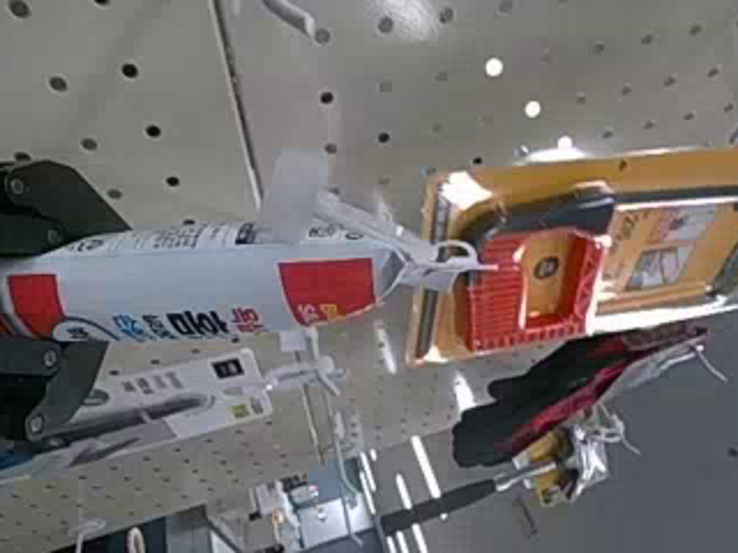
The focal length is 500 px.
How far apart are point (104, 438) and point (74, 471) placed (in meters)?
0.238

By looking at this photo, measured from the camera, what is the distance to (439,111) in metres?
0.266

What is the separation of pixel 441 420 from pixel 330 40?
1.552 feet

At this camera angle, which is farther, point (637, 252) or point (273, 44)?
point (637, 252)

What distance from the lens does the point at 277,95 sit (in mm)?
231

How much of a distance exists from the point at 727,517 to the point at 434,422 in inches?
66.52

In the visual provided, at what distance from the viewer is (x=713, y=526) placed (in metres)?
1.759

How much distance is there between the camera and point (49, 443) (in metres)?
0.225

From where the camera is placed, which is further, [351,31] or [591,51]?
[591,51]

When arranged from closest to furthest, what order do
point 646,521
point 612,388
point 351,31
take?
point 351,31 < point 612,388 < point 646,521

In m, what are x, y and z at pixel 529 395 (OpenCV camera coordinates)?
(0.120, 0.090, 0.383)

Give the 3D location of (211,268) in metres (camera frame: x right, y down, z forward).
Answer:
(-0.032, -0.002, 0.100)

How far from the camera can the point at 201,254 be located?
3.92 inches

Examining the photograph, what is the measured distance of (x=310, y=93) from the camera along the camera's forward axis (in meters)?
0.236

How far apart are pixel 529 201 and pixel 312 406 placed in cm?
31.1

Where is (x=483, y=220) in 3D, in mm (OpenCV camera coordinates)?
(51, -25, 228)

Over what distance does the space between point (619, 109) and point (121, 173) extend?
282 mm

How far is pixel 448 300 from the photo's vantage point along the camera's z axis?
10.10 inches

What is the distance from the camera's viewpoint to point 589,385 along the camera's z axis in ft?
1.293

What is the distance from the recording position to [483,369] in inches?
20.38

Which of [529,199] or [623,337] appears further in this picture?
[623,337]

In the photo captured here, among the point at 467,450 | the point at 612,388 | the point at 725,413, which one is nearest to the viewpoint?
the point at 467,450

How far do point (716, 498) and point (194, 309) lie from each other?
2162 millimetres
